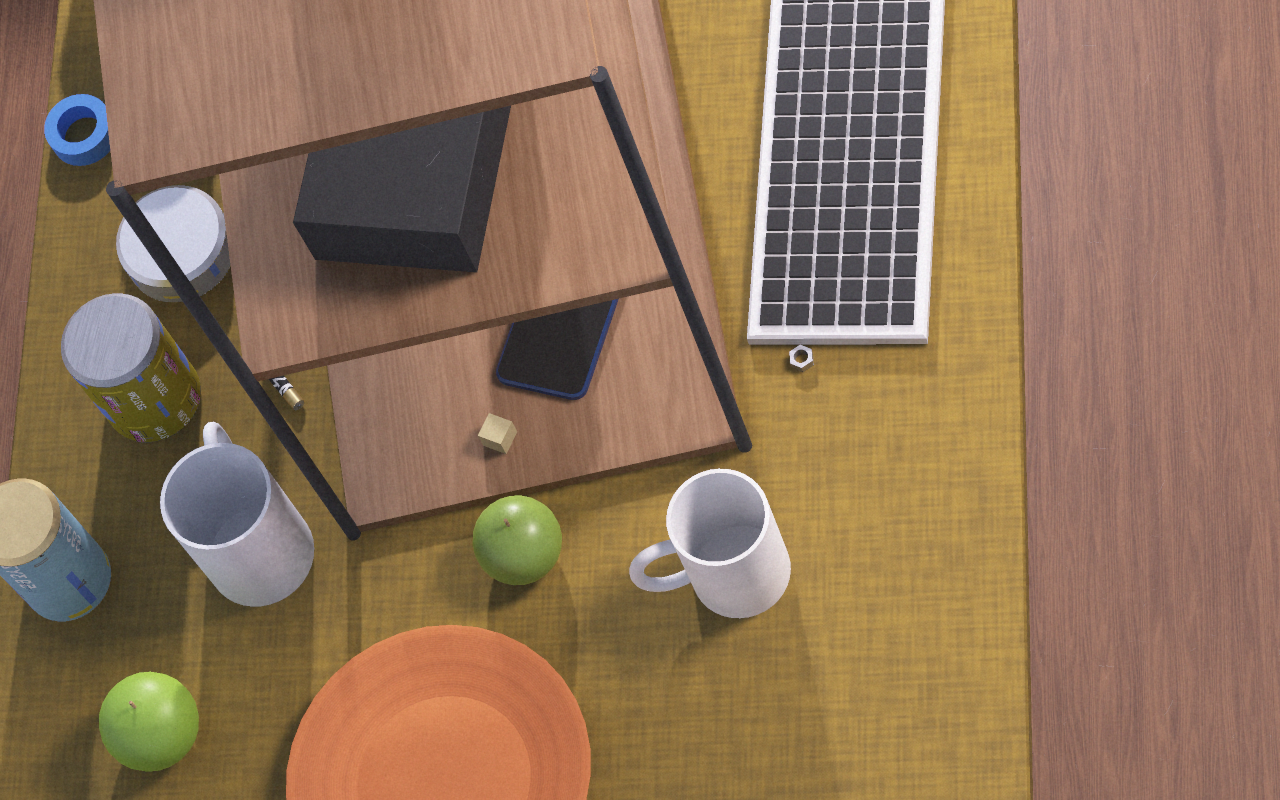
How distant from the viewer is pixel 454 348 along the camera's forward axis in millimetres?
2593

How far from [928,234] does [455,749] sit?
1.652 feet

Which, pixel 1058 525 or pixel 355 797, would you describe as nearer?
pixel 355 797

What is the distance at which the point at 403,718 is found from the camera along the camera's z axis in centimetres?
249.2

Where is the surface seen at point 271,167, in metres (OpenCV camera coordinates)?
(-0.246, -0.155, 2.365)

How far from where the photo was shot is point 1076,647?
3.416 metres

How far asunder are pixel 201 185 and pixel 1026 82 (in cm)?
122.8

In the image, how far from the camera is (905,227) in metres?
2.561

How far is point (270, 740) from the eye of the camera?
8.228ft

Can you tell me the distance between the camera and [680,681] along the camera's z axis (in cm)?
247.0

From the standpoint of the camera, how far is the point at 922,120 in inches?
102.08

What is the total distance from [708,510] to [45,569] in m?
0.468

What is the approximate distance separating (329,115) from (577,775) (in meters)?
0.586

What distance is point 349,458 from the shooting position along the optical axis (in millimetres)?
2572

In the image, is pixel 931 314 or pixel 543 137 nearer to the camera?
pixel 543 137

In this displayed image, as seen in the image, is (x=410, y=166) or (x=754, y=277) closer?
(x=410, y=166)

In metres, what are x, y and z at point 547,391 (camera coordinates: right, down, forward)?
(-0.067, -0.006, 2.557)
